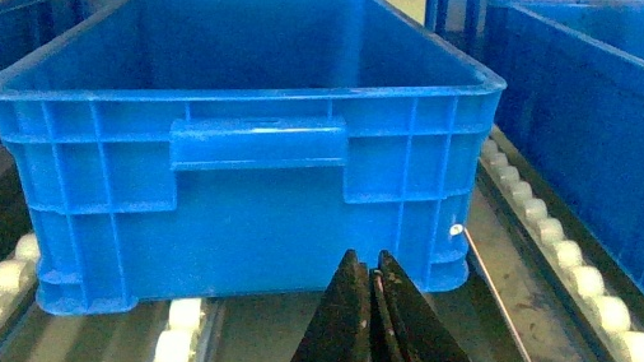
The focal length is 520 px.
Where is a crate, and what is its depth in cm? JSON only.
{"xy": [242, 186], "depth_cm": 32.0}
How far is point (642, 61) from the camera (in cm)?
39.4
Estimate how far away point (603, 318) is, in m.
0.373
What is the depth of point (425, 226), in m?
0.352
